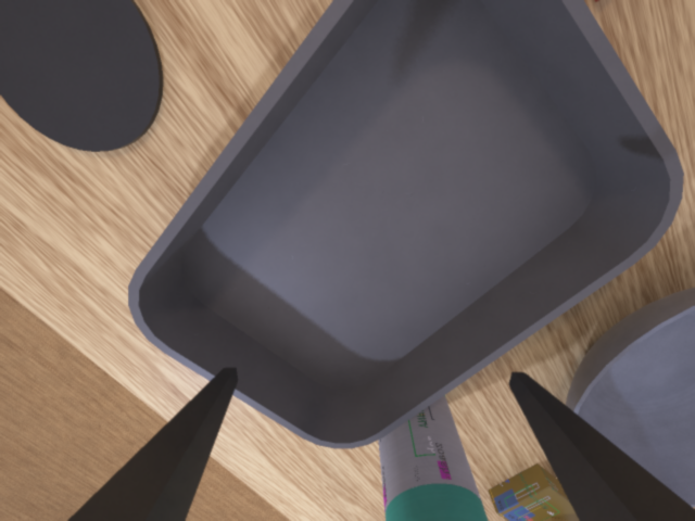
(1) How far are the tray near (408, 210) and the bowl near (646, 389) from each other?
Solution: 240 mm.
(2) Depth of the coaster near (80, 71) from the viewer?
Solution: 159 mm.
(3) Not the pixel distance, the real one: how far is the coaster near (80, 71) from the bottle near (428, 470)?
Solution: 276 mm.
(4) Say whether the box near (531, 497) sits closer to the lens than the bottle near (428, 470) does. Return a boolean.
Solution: False
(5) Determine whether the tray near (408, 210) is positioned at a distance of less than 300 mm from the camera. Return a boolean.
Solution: True
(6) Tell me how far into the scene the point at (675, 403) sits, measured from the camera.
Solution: 246 mm.
